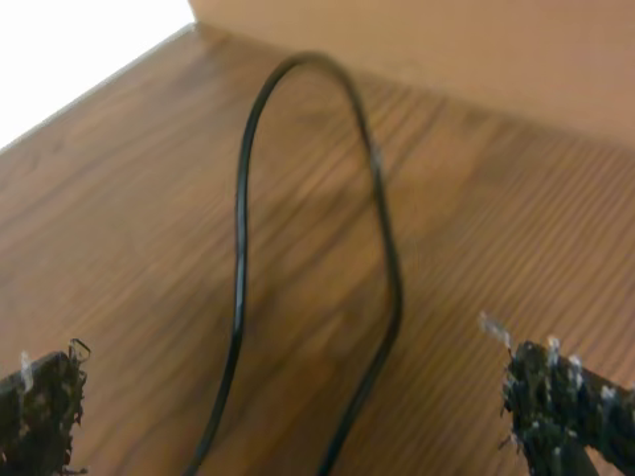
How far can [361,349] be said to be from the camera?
18.4 cm

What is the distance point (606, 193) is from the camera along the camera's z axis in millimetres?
210

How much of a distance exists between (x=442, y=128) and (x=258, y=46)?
0.636ft

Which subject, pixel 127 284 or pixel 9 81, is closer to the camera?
pixel 127 284

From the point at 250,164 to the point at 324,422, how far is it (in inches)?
6.48

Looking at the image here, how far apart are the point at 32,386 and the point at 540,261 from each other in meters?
0.193

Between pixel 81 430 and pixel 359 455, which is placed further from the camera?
pixel 81 430

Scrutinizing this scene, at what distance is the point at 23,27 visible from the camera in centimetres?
32.2

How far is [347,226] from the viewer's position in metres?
0.226

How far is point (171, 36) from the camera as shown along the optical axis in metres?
0.416

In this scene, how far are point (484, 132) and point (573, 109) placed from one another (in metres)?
0.043

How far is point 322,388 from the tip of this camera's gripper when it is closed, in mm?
87

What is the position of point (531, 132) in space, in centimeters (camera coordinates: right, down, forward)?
(11.6, -5.8, 24.3)

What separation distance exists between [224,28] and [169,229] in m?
0.244

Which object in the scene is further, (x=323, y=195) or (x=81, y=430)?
(x=323, y=195)

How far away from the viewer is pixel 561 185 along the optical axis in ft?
0.714

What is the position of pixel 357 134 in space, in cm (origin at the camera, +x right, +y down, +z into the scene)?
(2.5, -6.5, 27.1)

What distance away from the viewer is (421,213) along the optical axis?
0.732ft

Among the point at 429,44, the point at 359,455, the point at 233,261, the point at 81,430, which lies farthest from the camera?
the point at 429,44

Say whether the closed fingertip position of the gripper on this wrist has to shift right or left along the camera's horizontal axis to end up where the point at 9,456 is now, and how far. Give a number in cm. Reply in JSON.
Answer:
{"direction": "left", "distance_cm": 4.5}

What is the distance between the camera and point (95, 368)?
0.200 meters

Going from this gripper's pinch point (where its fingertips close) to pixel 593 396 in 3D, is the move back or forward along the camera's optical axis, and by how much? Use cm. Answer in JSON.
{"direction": "back", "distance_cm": 2.0}

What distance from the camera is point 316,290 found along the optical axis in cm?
20.6

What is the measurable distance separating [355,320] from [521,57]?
0.161m

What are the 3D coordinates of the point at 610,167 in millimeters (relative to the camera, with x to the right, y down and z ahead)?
(142, -35, 220)

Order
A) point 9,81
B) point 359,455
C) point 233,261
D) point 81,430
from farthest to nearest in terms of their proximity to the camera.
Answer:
1. point 9,81
2. point 233,261
3. point 81,430
4. point 359,455

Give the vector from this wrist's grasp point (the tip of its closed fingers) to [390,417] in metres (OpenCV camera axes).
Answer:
(0.036, 0.034, 0.071)
